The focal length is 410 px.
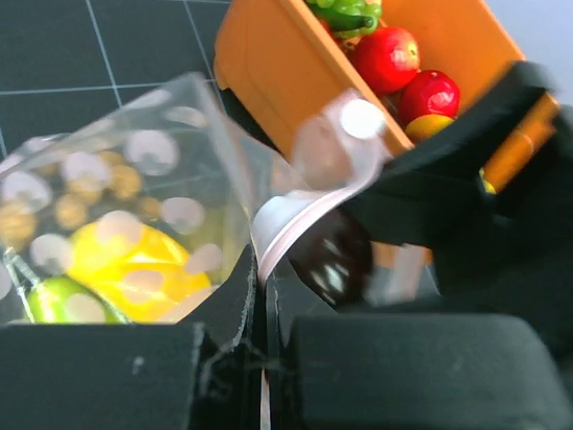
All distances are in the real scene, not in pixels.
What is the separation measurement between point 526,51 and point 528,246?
2.176 ft

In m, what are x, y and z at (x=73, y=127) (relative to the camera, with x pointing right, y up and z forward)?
(-0.191, 0.078, 0.357)

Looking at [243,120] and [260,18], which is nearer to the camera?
[260,18]

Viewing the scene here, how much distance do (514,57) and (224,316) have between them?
1.724ft

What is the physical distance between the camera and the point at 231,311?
3.51 inches

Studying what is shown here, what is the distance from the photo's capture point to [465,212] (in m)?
0.16

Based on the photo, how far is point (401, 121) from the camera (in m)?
0.52

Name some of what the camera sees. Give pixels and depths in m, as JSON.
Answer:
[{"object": "tub", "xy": [274, 48], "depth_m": 0.351}]

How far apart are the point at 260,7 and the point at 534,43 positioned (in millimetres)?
526

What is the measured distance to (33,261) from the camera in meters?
0.29

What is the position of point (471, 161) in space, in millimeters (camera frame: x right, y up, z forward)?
(68, 20, 151)

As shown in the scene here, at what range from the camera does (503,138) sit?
14.5cm

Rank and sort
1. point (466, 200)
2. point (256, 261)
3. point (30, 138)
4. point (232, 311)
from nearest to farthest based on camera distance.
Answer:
point (232, 311) < point (256, 261) < point (466, 200) < point (30, 138)

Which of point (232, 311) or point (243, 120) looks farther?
point (243, 120)

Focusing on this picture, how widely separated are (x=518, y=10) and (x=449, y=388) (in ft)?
2.61

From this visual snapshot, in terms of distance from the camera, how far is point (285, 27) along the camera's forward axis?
329 mm

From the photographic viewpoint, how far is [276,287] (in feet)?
0.34

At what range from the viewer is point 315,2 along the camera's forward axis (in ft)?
1.42
